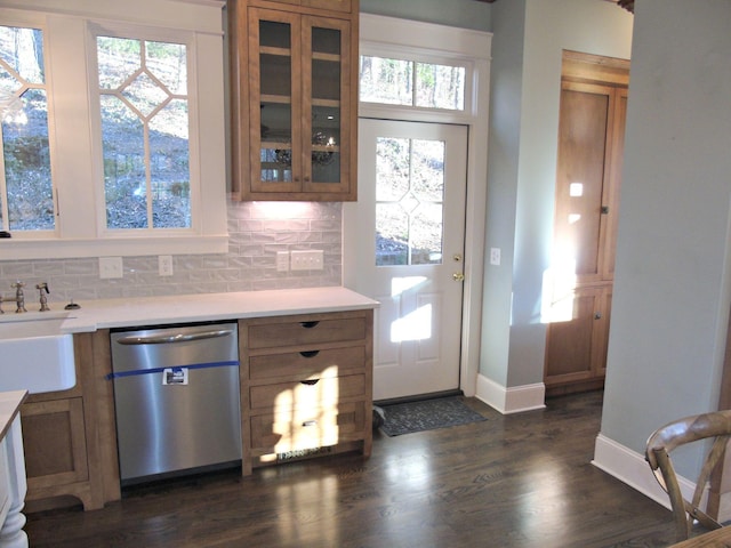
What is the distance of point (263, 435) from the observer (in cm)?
270

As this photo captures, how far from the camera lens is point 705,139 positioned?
7.39 feet

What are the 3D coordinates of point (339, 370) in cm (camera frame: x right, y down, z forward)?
(-14, 51, 280)

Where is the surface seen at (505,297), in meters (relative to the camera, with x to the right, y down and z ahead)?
(0.93, 0.16, 3.51)

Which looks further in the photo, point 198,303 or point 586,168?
point 586,168

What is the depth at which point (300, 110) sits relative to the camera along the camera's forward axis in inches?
110

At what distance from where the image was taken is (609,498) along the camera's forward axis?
2.55 m

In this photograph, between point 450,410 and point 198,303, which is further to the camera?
point 450,410

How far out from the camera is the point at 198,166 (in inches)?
116

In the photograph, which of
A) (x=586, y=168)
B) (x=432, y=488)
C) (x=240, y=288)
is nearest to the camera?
(x=432, y=488)

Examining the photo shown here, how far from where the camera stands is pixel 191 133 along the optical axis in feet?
9.59

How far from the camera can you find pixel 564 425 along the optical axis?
337 centimetres

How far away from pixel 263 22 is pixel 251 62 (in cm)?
21

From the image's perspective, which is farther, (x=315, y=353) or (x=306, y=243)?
(x=306, y=243)

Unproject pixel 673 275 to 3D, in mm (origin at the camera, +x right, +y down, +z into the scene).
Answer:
(1405, 8, 2410)

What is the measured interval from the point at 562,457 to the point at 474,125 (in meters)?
2.18

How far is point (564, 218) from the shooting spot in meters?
3.64

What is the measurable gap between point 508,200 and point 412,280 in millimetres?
826

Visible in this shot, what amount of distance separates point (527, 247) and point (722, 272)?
52.4 inches

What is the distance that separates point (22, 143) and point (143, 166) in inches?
22.2

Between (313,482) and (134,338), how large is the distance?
113cm

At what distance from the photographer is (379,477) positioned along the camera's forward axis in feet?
8.91

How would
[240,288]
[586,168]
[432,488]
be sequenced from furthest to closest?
[586,168] → [240,288] → [432,488]
